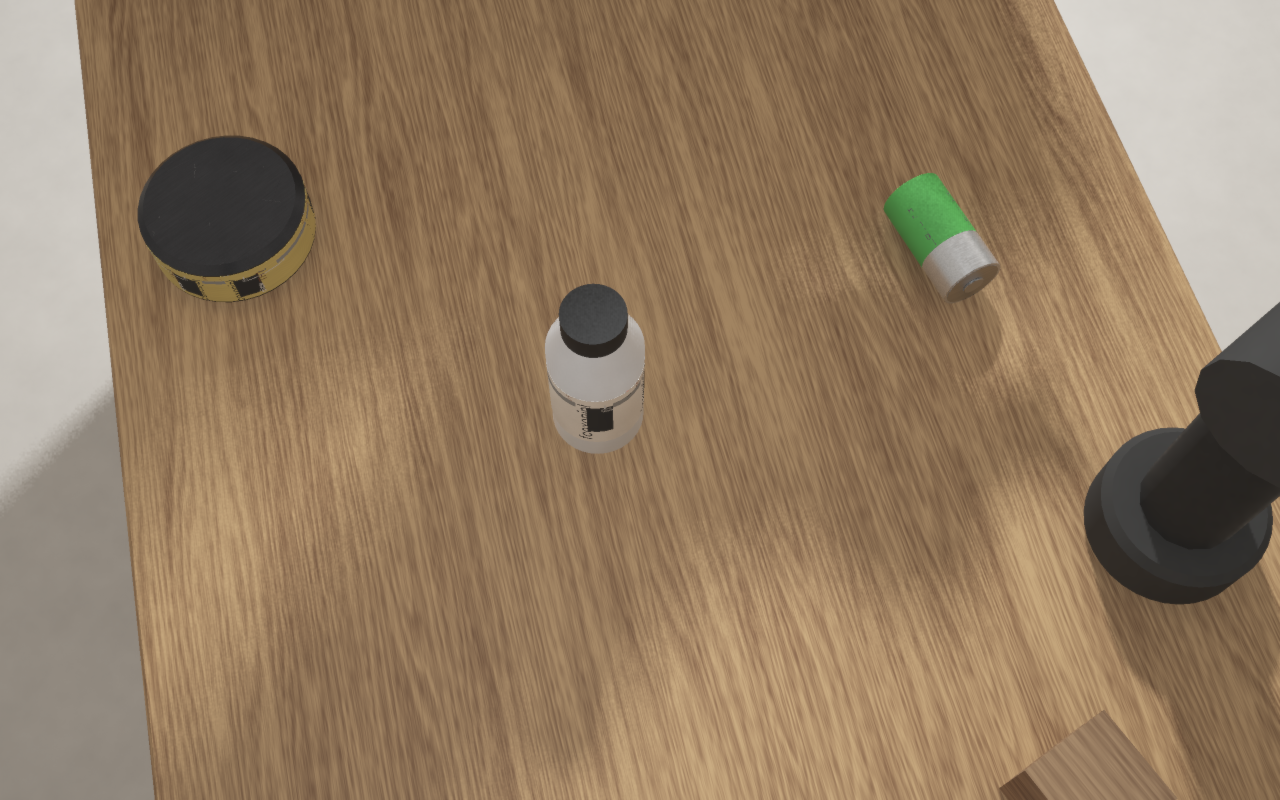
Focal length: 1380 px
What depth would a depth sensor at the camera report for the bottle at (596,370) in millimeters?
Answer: Depth: 612 millimetres.
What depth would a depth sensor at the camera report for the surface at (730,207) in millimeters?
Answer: Depth: 745 millimetres.
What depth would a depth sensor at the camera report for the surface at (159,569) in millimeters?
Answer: Depth: 658 millimetres.
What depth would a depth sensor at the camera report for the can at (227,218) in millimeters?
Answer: Depth: 699 millimetres.
